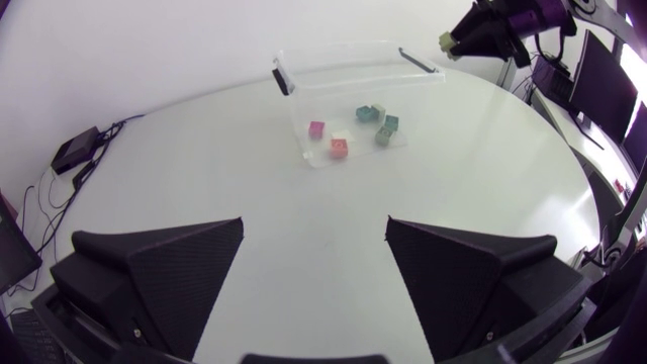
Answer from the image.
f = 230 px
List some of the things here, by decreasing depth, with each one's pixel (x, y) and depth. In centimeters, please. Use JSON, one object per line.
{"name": "teal cube", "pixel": [383, 135], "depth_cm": 42.2}
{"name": "pink cube", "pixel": [339, 149], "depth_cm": 41.0}
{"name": "teal cube", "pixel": [391, 122], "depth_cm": 39.6}
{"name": "teal cube", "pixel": [364, 113], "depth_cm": 35.4}
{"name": "pink cube", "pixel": [315, 127], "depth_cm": 35.0}
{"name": "clear plastic container", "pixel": [326, 86], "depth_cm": 28.4}

